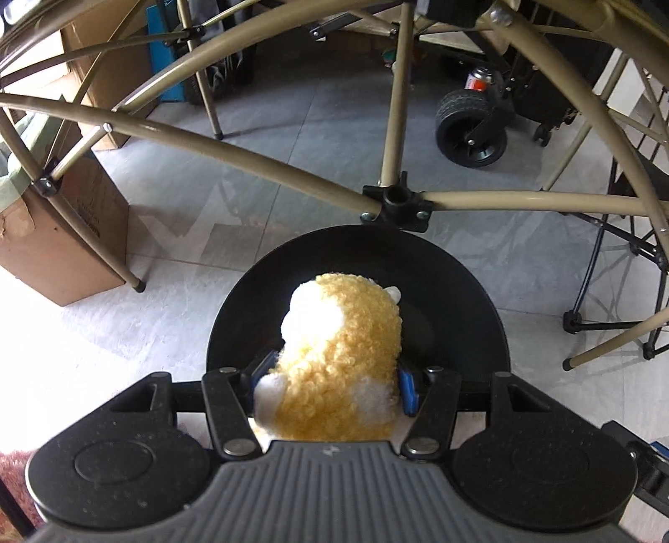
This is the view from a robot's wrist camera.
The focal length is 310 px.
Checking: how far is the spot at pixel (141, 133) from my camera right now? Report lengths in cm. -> 16.2 centimeters
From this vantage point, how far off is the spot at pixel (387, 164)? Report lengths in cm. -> 21.6 centimeters
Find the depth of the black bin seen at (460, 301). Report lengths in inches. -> 9.8 inches
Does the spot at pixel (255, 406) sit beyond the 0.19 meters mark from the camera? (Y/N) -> N
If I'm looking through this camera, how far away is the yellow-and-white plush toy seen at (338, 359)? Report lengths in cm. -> 11.1 centimeters
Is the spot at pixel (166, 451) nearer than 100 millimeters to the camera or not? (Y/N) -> Y
